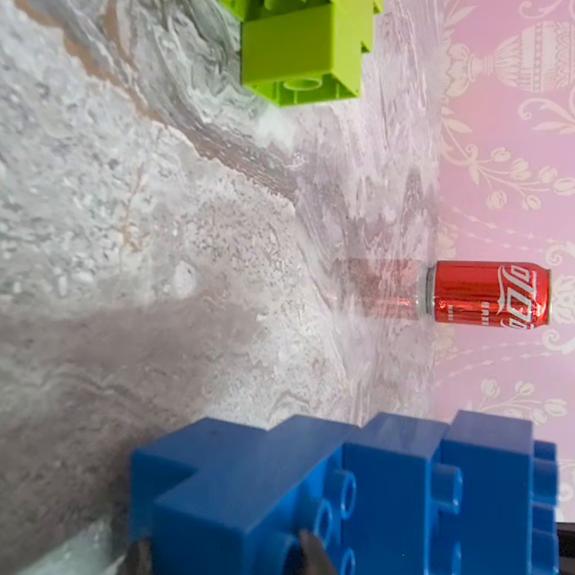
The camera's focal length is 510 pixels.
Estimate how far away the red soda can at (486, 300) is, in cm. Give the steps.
Physical span ~ 6.3 cm
Edge pixels: (486, 326), (488, 262)
Span in the image = sqrt((488 - 486)**2 + (326 - 262)**2) = 64 px
Depth = focal length * physical span / span in the image = 510 * 6.3 / 64 = 50.2 cm
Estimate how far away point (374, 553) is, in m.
0.116
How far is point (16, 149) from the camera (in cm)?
9.3
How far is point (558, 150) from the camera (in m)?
0.633
